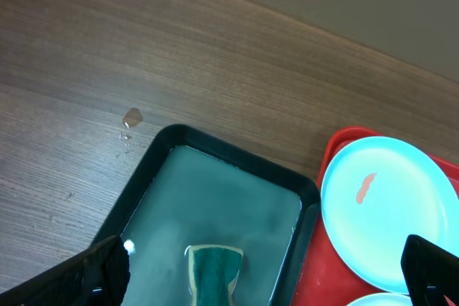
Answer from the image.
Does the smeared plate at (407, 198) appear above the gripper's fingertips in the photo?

Yes.

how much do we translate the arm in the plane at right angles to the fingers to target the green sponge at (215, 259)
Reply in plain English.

1.9 inches left and 5.4 inches down in the tool frame.

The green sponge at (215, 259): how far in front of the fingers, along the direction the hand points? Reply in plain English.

About 4.9 inches, forward only.

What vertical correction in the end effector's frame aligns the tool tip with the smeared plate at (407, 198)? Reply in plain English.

The up/down offset of the smeared plate at (407, 198) from the tool axis, in the tool frame, is 5.3 inches down.

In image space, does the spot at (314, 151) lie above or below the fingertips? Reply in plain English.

In the photo, the spot at (314, 151) is above the fingertips.

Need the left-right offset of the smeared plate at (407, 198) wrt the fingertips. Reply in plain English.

Should be 7.2 inches right.

